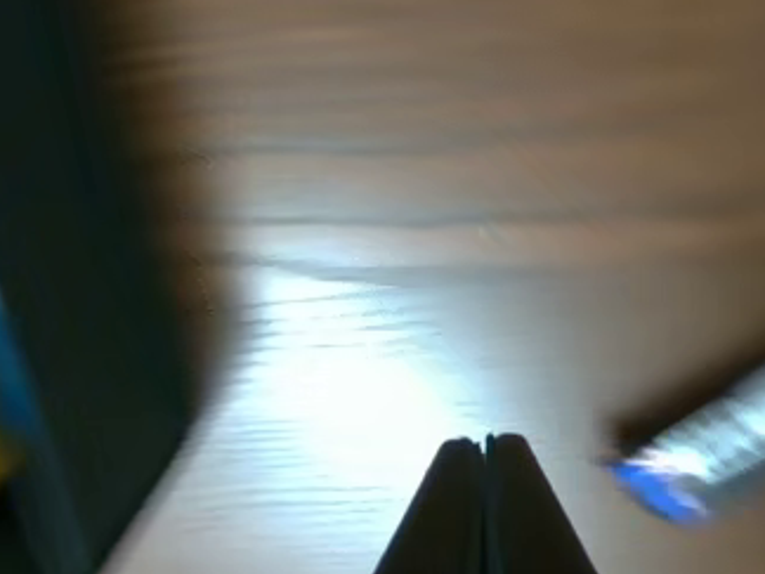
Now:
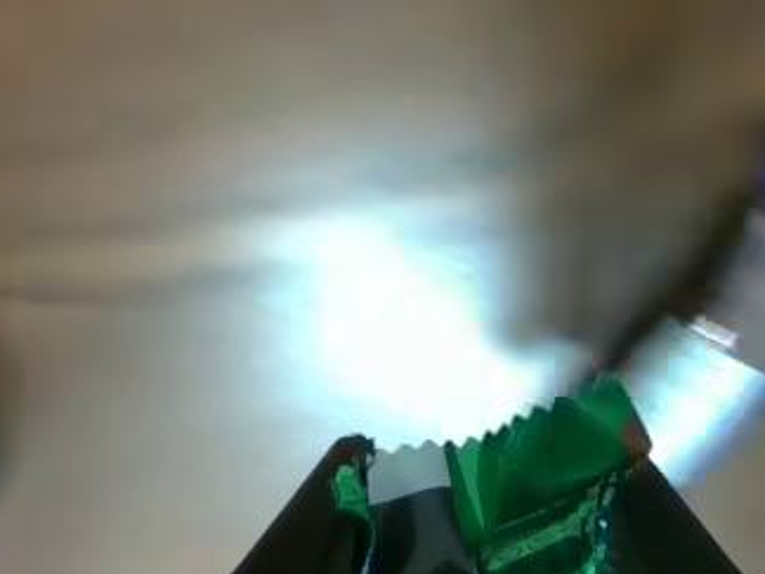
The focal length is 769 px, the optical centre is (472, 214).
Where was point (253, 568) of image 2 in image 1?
on the gripper
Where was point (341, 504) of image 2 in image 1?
on the gripper
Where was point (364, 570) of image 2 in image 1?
on the gripper
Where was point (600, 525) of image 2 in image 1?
on the gripper
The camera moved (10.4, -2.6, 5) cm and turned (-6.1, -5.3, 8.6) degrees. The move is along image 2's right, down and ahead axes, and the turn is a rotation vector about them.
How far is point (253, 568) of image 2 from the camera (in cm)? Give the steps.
Same point in image 1: it moves with the camera, so can't triangulate
Depth ≈ 6.2 cm
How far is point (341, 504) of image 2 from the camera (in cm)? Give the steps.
Same point in image 1: it moves with the camera, so can't triangulate
Depth ≈ 7.3 cm
